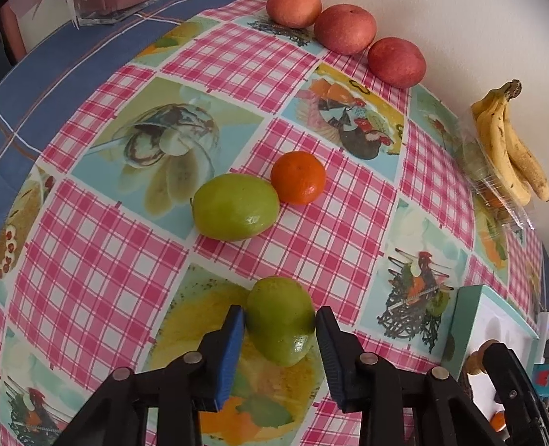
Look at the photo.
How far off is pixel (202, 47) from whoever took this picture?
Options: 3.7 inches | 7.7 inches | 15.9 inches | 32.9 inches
7.7 inches
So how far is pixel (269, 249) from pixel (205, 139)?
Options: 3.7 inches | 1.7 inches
3.7 inches
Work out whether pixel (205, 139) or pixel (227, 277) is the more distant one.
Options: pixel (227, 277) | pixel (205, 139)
pixel (205, 139)
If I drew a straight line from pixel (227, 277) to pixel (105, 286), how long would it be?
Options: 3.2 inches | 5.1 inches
3.2 inches
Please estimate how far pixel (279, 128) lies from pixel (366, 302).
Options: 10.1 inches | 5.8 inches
5.8 inches
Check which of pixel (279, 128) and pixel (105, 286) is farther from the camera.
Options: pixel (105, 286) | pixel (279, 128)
pixel (279, 128)
